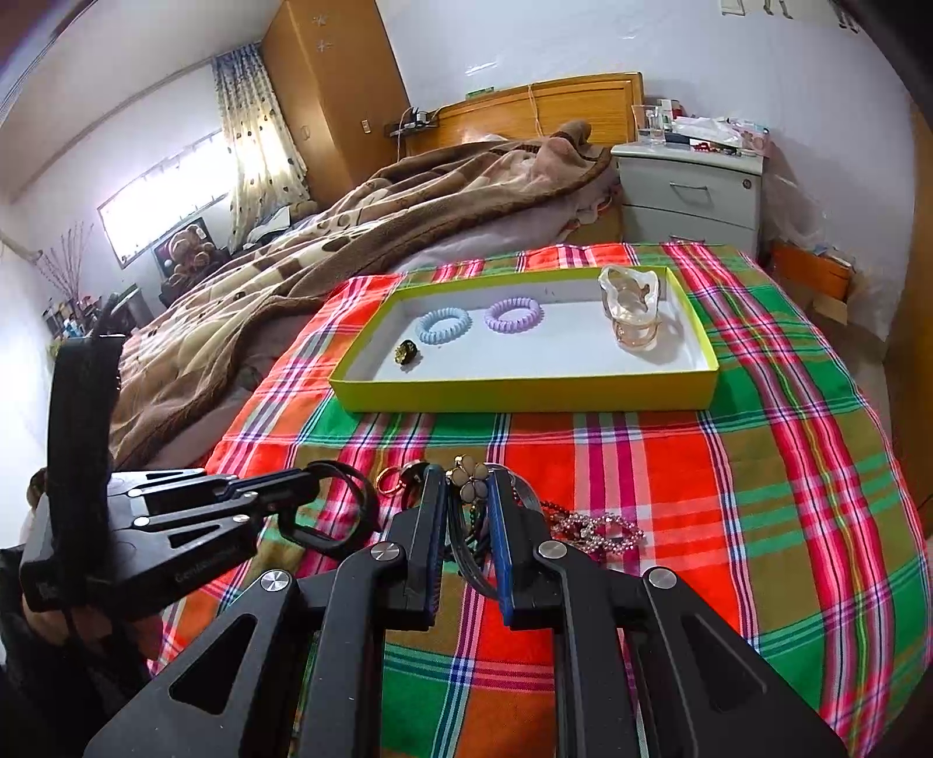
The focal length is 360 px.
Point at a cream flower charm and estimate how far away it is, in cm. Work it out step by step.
Position in the image: (467, 474)
Edge pixels: (456, 486), (487, 468)
Size in the image = sqrt((487 - 456)^2 + (486 - 468)^2) = 36 px
Actual size ≈ 1.3 cm
Distance = focal length * actual size / size in the image = 360 * 1.3 / 36 = 13.0 cm
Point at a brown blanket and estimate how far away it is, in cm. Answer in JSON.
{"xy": [179, 367], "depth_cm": 62.8}
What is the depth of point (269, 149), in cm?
182.6
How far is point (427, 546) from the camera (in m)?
0.082
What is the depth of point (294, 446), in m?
0.262
